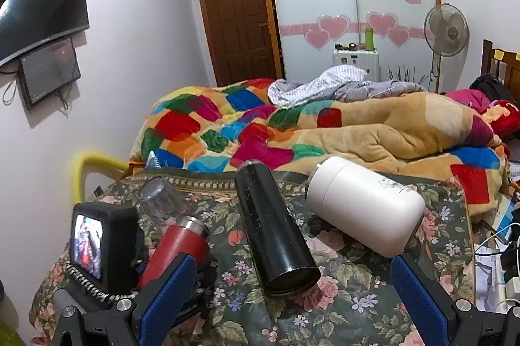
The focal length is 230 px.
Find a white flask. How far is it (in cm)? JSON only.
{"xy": [378, 211], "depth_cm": 22.2}
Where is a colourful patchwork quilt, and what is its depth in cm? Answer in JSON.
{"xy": [198, 129], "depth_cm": 72.7}
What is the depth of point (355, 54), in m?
1.431
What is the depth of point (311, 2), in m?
1.445
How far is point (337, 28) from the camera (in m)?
1.569
